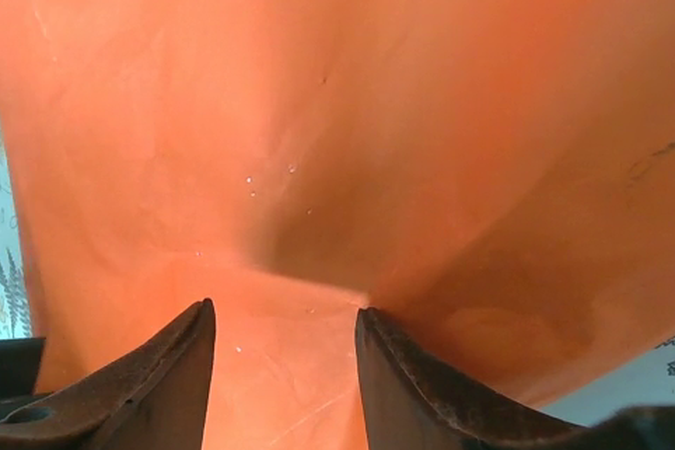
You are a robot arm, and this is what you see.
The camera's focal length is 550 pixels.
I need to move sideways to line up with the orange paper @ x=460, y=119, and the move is 0.04 m right.
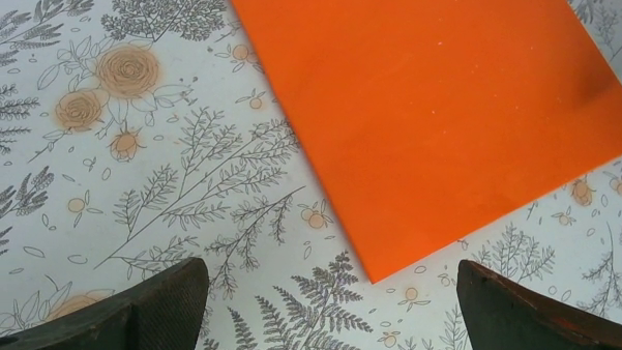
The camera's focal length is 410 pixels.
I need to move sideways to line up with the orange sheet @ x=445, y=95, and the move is 0.09 m right.
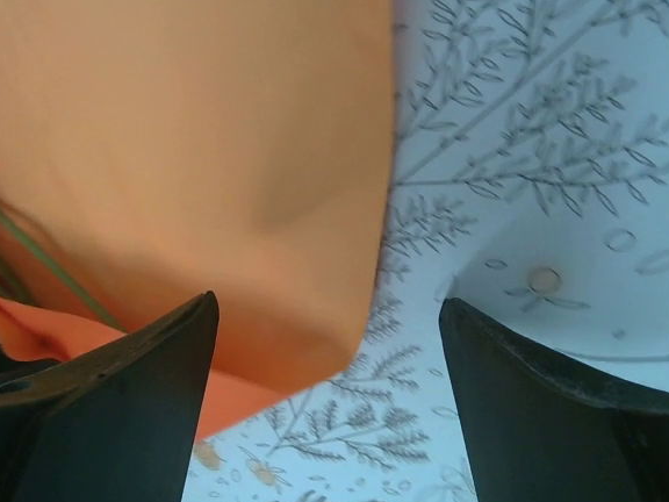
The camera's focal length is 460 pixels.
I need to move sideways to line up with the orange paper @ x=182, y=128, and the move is 0.05 m left.
